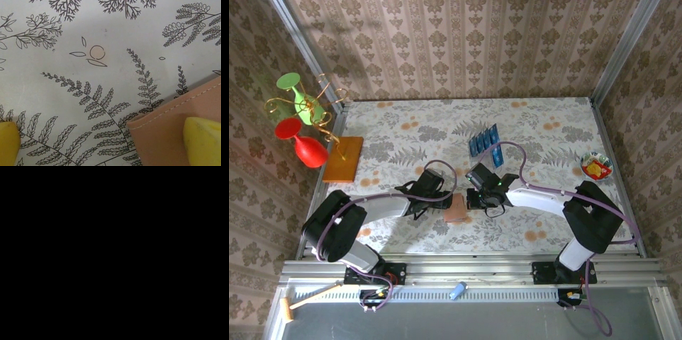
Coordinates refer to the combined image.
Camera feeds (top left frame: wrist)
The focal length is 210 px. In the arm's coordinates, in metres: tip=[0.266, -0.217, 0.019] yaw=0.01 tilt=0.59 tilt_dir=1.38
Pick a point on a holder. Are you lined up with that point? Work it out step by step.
Holder: at (178, 118)
Spot straight below the gripper: (97, 127)
Error right in the picture: about 0.038 m
Error up in the picture: about 0.004 m
Picture right, in the arm's axes = (cos(yaw), sin(yaw)) = (cos(0.01), sin(0.01)) = (1.000, 0.010)
Picture up, in the arm's axes = (-sin(yaw), cos(yaw)) = (-0.010, 1.000)
Move = error right * picture right + error up * picture up = 0.038 * (1.000, 0.010) + 0.004 * (-0.010, 1.000) = (0.038, 0.004) m
Goal = tip + move = (0.266, -0.217) + (0.038, 0.004) = (0.304, -0.213) m
Distance to move = sqrt(0.038^2 + 0.004^2) = 0.038 m
Lined up (within 0.02 m)? 0.038 >= 0.02, so no
